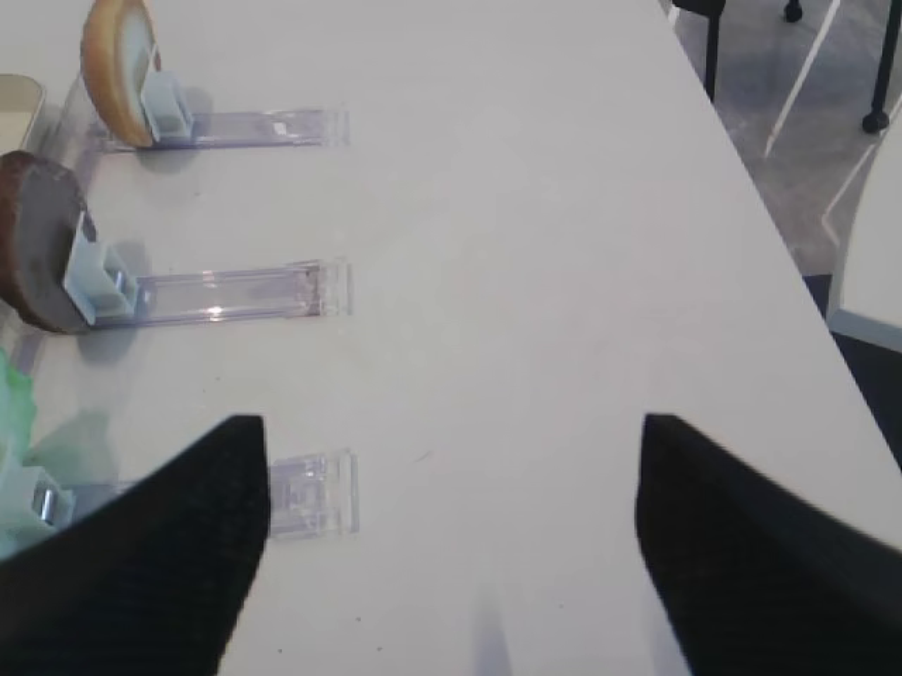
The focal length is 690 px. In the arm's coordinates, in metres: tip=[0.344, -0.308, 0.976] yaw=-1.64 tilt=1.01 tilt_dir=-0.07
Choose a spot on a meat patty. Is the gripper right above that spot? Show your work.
Meat patty: at (41, 240)
Where the gripper would land: (447, 668)
Offset right in the image ≈ -0.195 m
Offset up in the image ≈ 0.174 m
Image right, in the arm's axes = (cos(yaw), sin(yaw)) = (cos(-1.64), sin(-1.64)) = (-0.069, -0.998)
Image up, in the arm's axes = (-sin(yaw), cos(yaw)) = (0.998, -0.069)
Move = offset right × image right + offset up × image up = -0.195 × (-0.069, -0.998) + 0.174 × (0.998, -0.069) = (0.187, 0.183) m
Target = tip + move = (0.344, -0.308) + (0.187, 0.183) = (0.531, -0.125) m
Length of the move = √(0.187² + 0.183²) = 0.262 m
Lined up (within 0.02 m)? 0.262 ≥ 0.02, so no
